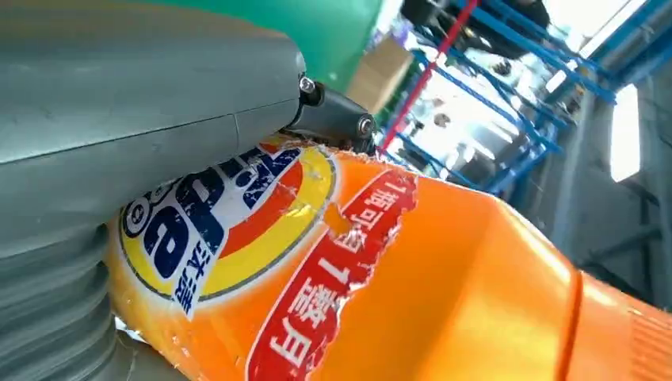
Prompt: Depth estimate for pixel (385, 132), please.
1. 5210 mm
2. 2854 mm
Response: 2. 2854 mm

